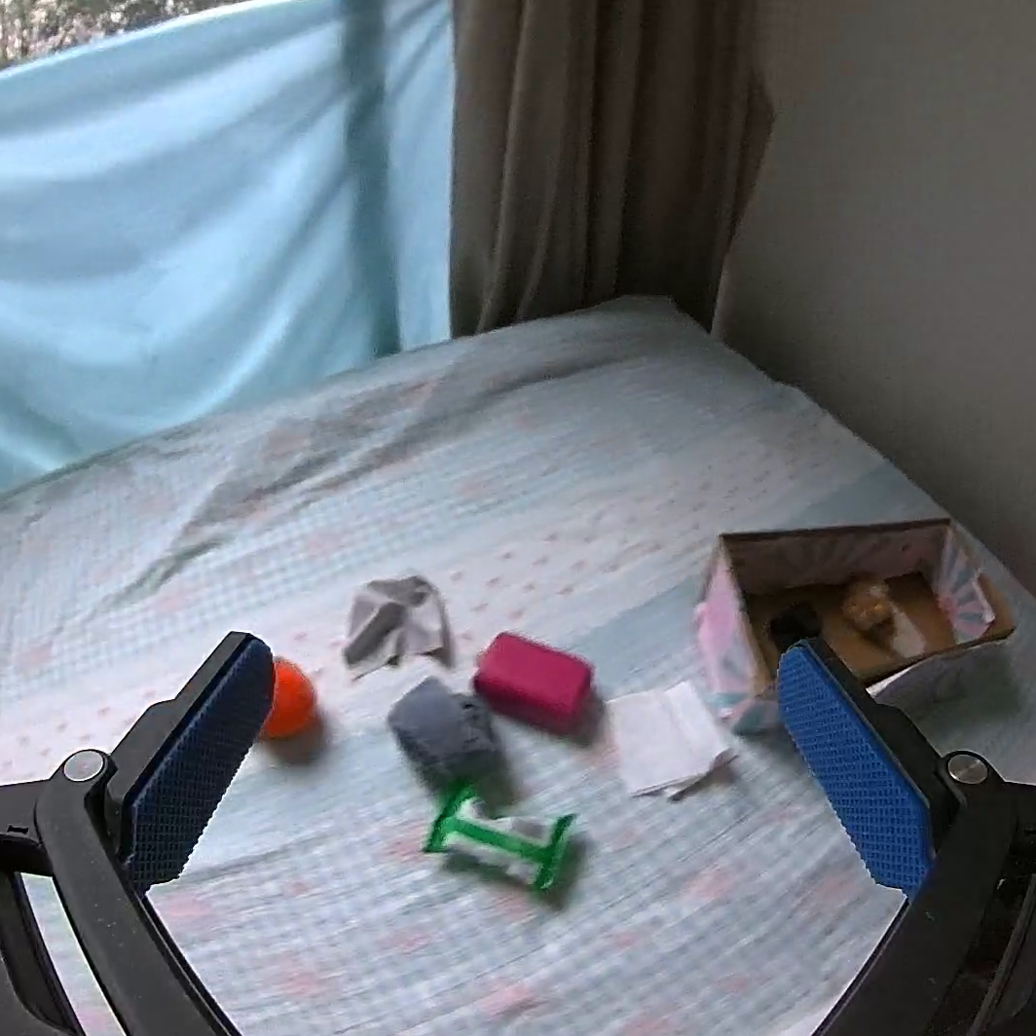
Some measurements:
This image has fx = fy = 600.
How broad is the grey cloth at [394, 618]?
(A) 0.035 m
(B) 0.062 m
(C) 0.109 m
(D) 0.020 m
C
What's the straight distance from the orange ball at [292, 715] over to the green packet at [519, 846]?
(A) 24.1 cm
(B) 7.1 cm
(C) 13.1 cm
A
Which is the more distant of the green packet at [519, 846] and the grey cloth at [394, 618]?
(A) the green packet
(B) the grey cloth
B
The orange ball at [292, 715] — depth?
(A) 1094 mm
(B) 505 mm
B
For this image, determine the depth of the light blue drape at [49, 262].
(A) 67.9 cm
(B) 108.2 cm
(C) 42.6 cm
A
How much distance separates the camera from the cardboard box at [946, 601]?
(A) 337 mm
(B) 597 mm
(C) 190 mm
B
